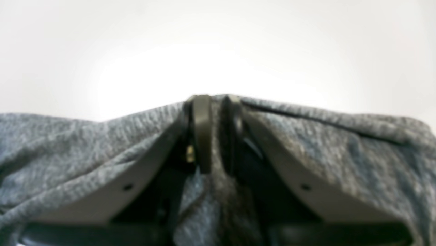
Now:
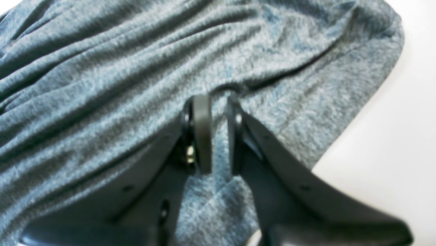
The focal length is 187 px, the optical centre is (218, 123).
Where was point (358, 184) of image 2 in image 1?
out of view
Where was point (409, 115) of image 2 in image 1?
out of view
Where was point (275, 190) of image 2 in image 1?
on the gripper
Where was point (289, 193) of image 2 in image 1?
on the gripper
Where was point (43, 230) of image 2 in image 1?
on the gripper
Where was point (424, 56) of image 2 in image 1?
out of view
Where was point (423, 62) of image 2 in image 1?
out of view
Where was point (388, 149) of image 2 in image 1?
out of view
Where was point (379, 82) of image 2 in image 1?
out of view
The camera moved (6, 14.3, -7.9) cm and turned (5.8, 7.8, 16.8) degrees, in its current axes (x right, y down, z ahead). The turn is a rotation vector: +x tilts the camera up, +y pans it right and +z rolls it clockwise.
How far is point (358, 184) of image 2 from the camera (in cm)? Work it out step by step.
Match in image 1: out of view, so can't triangulate
Depth by eye ≈ 13.1 cm
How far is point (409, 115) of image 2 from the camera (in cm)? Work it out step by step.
Match in image 1: out of view, so can't triangulate
Depth by eye ≈ 14.1 cm
